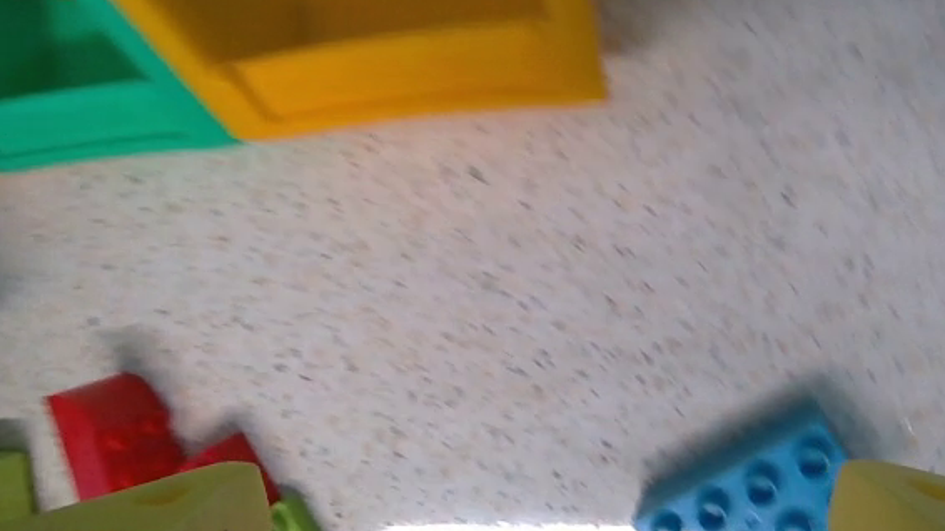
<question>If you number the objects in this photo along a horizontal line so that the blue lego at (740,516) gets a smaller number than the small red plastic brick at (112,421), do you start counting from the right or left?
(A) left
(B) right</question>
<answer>B</answer>
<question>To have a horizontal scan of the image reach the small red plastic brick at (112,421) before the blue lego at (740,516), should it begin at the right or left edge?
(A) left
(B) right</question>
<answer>A</answer>
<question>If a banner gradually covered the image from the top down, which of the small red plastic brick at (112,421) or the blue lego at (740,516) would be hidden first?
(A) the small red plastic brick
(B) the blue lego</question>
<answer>A</answer>
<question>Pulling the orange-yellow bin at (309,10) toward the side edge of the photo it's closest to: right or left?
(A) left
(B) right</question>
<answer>A</answer>
